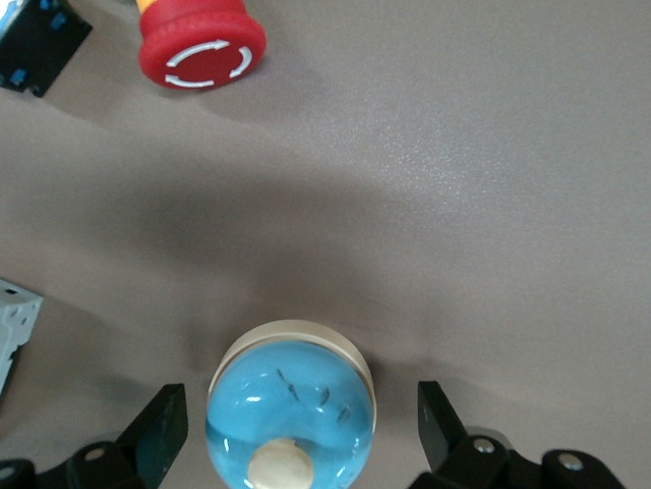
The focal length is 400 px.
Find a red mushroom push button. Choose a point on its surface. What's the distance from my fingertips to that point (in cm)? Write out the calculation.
Where the fingertips would meet: at (301, 389), depth ≈ 16.4 cm
Red mushroom push button: at (201, 43), depth ≈ 10.8 cm
Ahead = object depth - fingertip depth = 10.8 - 16.4 = -5.6 cm
Right of the fingertips ≈ -2.4 cm
Down from the fingertips ≈ -11.6 cm
Distance = √(ahead² + right² + down²) = √((-5.6)² + (-2.4)² + (-11.6)²) = 13.1 cm
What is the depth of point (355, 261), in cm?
14.8
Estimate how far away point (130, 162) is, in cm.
14.2
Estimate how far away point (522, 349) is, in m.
0.15
